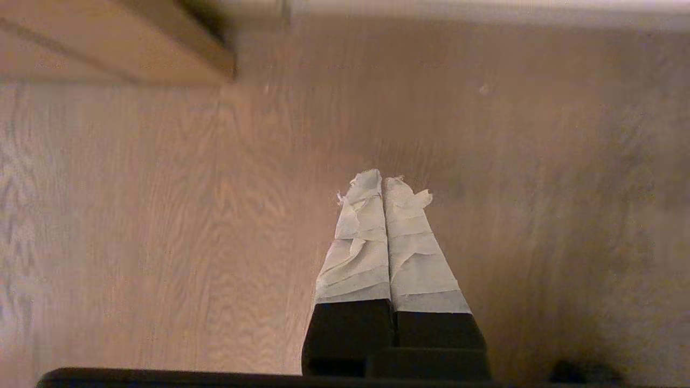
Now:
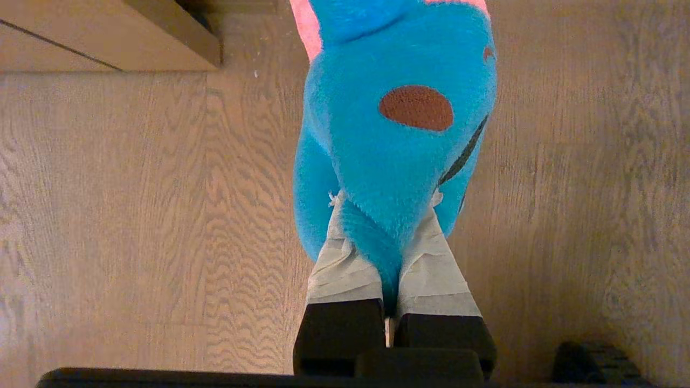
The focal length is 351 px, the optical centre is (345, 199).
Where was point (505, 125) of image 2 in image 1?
[507, 146]
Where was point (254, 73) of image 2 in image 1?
[265, 88]
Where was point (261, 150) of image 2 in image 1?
[269, 161]
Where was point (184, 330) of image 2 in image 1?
[186, 334]
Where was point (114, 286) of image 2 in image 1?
[121, 289]
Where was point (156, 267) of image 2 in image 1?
[162, 272]
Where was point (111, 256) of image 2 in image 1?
[119, 260]
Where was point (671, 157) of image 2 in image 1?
[668, 181]
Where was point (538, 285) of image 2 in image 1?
[536, 303]
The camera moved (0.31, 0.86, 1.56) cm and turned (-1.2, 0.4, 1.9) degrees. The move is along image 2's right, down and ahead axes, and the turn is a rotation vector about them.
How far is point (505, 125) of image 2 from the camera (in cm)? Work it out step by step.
Same point in image 1: (507, 146)
Lens distortion: small
With the camera's turn undone = (507, 146) rotated by (1.2, -0.4, -1.9) degrees = (503, 133)
Disparity in y = 133 - 125 = 8 px, too small to triangulate
Depth by eye ≈ 54.5 cm
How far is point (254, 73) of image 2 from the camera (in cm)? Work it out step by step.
Same point in image 1: (265, 88)
Lens distortion: small
With the camera's turn undone = (265, 88) rotated by (1.2, -0.4, -1.9) degrees = (258, 82)
Disparity in y = 82 - 73 = 9 px, too small to triangulate
Depth by eye ≈ 54.9 cm
